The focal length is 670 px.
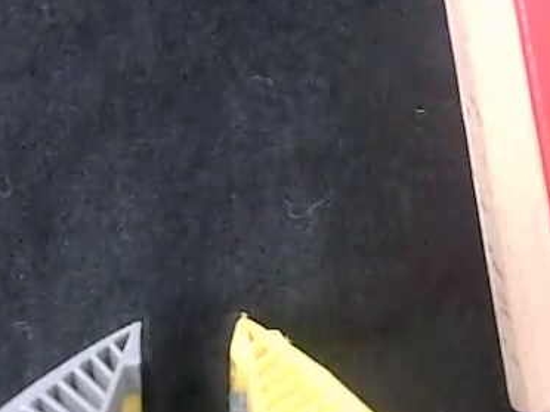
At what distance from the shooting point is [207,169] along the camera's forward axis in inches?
5.62

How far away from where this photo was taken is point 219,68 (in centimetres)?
14.6

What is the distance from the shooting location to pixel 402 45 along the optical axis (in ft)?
0.491

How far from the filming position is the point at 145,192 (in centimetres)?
14.1

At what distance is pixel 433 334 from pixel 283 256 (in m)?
0.034

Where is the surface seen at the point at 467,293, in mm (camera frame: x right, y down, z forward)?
(38, 18, 142)

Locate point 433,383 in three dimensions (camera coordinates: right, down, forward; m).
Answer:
(0.031, 0.035, 0.139)

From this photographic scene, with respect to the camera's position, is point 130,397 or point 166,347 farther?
point 166,347

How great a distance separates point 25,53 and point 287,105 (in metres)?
0.059

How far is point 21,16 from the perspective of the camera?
14.5cm

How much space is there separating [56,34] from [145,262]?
0.054m

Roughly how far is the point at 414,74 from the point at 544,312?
0.054 metres

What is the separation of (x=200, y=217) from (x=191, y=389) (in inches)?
1.40

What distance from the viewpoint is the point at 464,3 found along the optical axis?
145mm

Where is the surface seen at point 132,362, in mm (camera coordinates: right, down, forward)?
(-24, 26, 111)

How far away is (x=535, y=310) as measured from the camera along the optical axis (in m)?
0.137

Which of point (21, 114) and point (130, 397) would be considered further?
point (21, 114)

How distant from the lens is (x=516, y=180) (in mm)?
140

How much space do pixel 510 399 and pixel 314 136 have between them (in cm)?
6.5

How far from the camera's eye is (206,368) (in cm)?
13.7
